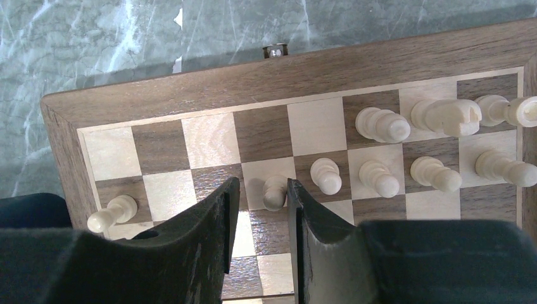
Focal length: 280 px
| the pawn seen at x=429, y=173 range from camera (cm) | 14 |
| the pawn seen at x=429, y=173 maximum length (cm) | 3 |
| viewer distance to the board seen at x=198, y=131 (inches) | 6 |
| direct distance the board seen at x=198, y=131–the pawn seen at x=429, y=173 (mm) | 128 |
